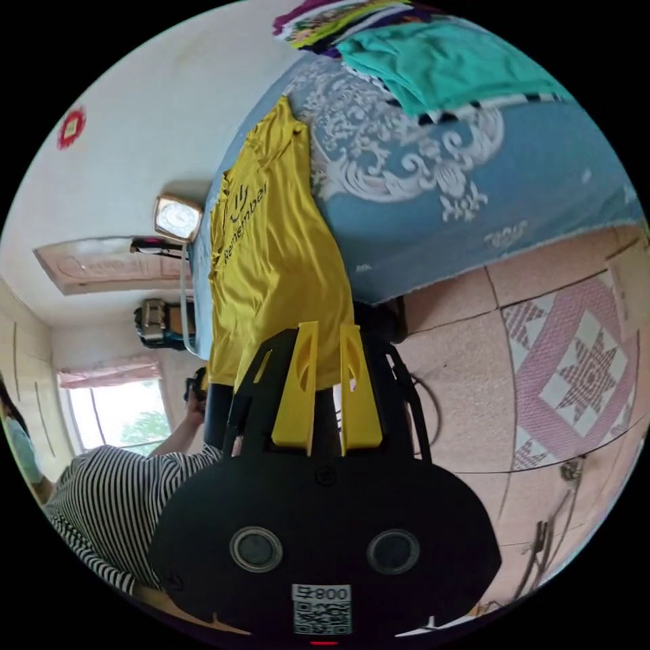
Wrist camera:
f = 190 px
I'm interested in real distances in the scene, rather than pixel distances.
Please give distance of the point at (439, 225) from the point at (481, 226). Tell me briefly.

Around 0.076 m.

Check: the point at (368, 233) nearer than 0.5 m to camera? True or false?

true

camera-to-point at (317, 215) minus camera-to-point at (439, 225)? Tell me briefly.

0.054 m behind.

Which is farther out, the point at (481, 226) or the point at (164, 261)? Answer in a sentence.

The point at (164, 261) sits farther back.

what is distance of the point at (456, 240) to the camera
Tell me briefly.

0.247 m from the camera.

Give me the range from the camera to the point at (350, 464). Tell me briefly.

0.048 m or so.

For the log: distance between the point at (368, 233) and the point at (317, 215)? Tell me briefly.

Close to 0.088 m.

